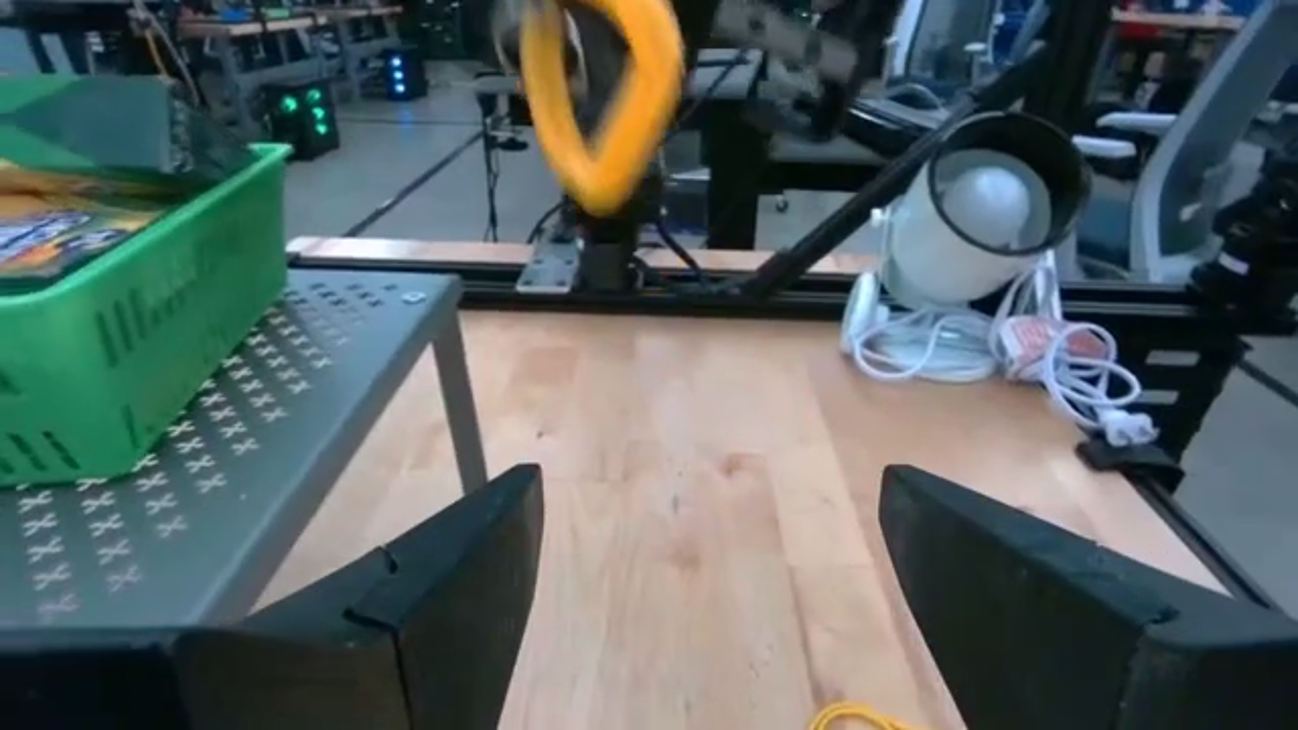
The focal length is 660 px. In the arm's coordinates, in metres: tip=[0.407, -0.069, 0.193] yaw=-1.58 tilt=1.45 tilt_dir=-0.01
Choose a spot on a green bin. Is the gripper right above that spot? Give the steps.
Green bin: at (118, 337)
Where the gripper would land: below the picture
Error right in the picture ≈ -0.141 m
Error up in the picture ≈ 0.055 m
Picture right, in the arm's axes = (cos(yaw), sin(yaw)) = (cos(-1.58), sin(-1.58)) = (-0.009, -1.000)
Picture up, in the arm's axes = (-sin(yaw), cos(yaw)) = (1.000, -0.009)
Move = error right × picture right + error up × picture up = -0.141 × (-0.009, -1.000) + 0.055 × (1.000, -0.009) = (0.056, 0.141) m
New position = tip + move = (0.407, -0.069) + (0.056, 0.141) = (0.463, 0.072) m
Distance to move = √(0.056² + 0.141²) = 0.152 m
Lined up (within 0.02 m)? 0.152 ≥ 0.02, so no
